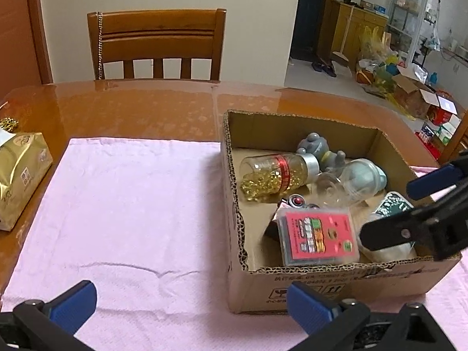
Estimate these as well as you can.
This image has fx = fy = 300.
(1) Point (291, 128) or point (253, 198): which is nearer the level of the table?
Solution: Point (253, 198).
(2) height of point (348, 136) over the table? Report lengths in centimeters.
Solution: 5.1 cm.
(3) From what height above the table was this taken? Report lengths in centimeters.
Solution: 25.6 cm.
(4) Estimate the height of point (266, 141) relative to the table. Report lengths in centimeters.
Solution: 2.8 cm.
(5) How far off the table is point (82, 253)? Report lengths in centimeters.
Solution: 0.0 cm.
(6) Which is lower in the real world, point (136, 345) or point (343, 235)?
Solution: Point (136, 345).
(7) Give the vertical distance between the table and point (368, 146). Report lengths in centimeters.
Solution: 4.0 cm.
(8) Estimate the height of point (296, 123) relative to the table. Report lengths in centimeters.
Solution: 5.9 cm.
